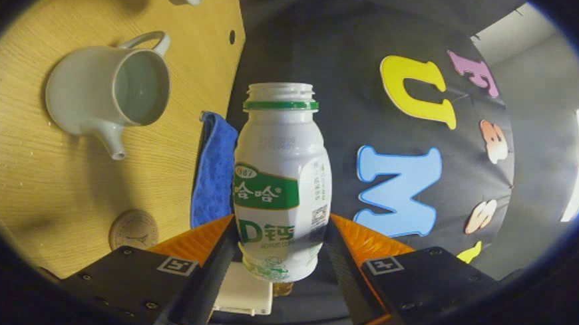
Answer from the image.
Q: Which is nearer in depth, the spot at pixel column 395, row 268 or the spot at pixel column 313, row 156?
(a) the spot at pixel column 395, row 268 (b) the spot at pixel column 313, row 156
A: (a)
Q: nearer the camera? the spot at pixel column 245, row 26 or the spot at pixel column 190, row 284
(a) the spot at pixel column 190, row 284 (b) the spot at pixel column 245, row 26
A: (a)
Q: What's the distance from my viewpoint to the spot at pixel column 203, row 45?
(a) 531 mm (b) 310 mm
A: (b)
Q: How far is the spot at pixel column 313, row 156 to the spot at pixel column 245, row 26?
(a) 393 mm (b) 1331 mm (c) 2448 mm (d) 724 mm
A: (d)
Q: how much farther is the spot at pixel column 246, row 0 compared to the spot at pixel column 138, row 217
(a) 250 mm (b) 410 mm (c) 672 mm (d) 1100 mm
A: (b)
Q: Calculate the distance from the spot at pixel column 138, row 217 to the spot at pixel column 190, row 284.
(a) 68 mm (b) 145 mm (c) 32 mm
A: (b)
